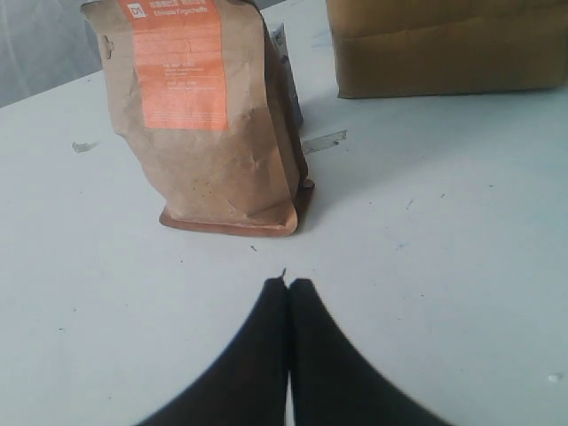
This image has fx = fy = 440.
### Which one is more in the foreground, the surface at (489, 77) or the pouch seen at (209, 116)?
The pouch seen at (209, 116) is closest.

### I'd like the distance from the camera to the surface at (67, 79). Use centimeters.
It's 73.1 centimeters away.

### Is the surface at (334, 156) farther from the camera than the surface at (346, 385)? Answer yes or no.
yes

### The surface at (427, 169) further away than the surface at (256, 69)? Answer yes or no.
yes

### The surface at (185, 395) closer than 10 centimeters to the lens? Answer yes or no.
yes

